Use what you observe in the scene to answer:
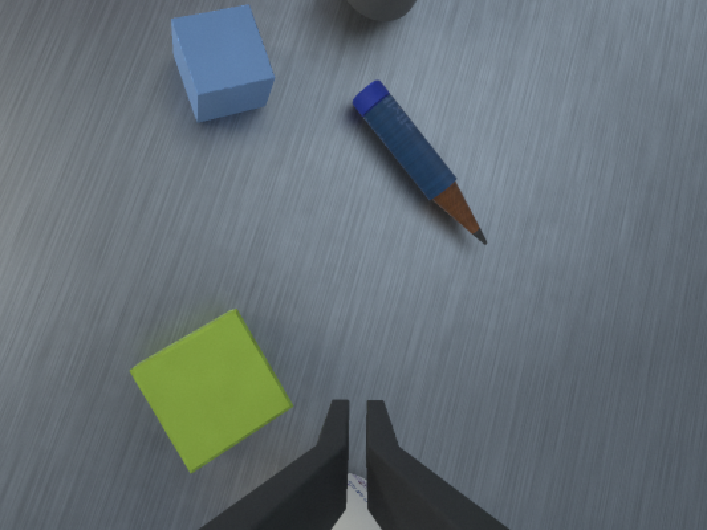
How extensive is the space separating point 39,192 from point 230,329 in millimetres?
103

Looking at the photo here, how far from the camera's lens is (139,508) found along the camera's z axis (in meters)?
0.23

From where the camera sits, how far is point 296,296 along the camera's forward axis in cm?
25.3

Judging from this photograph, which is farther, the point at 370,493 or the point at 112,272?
the point at 112,272

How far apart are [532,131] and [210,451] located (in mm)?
225

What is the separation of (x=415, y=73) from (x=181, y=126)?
0.12 m

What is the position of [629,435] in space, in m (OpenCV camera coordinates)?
(0.147, 0.091, 0.296)

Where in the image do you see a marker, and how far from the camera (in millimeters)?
[414, 154], 259 millimeters

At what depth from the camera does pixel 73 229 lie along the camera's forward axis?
0.23m

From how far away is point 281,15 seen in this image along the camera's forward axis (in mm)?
264

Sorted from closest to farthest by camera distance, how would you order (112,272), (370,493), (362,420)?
1. (370,493)
2. (112,272)
3. (362,420)

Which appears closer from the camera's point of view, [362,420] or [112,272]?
[112,272]

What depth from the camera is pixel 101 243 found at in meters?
0.23

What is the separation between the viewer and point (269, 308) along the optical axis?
0.25m

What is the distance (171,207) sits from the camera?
242 mm

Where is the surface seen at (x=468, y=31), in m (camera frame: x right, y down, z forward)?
(0.061, -0.124, 0.292)

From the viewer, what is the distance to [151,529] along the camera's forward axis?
0.23 meters

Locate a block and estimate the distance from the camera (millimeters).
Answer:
(222, 61), 221 millimeters

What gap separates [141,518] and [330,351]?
0.338ft
